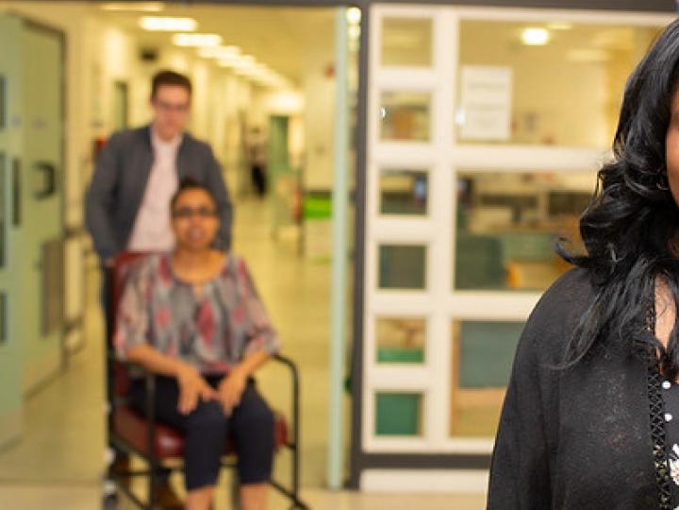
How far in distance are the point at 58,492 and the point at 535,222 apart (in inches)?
84.1

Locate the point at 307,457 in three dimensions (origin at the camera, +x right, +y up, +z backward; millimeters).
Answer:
(-137, -890, -5822)

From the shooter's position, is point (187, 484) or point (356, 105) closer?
point (187, 484)

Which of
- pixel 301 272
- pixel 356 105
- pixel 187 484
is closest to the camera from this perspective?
pixel 187 484

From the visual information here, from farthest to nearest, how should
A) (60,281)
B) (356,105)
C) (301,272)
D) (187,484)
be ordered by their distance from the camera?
(301,272)
(60,281)
(356,105)
(187,484)

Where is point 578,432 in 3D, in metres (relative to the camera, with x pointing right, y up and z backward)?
(0.28, -0.21, -1.51)

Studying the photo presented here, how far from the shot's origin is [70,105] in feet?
26.8

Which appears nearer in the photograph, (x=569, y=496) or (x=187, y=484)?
(x=569, y=496)

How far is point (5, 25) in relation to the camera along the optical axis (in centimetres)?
587

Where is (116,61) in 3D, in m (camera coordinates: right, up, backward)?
(-2.09, 1.82, -12.64)

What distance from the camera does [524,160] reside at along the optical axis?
507 centimetres

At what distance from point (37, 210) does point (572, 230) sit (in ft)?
11.0

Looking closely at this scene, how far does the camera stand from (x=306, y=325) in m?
10.0

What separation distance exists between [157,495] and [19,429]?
150cm

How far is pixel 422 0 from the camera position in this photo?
4.99 meters

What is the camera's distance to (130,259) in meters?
4.55

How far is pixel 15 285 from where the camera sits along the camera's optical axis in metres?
6.12

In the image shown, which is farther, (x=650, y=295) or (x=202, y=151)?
(x=202, y=151)

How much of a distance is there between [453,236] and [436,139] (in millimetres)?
385

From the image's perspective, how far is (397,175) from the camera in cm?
513

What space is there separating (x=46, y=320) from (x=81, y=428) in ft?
4.01

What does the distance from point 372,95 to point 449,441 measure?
140cm

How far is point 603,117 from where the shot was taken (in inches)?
197
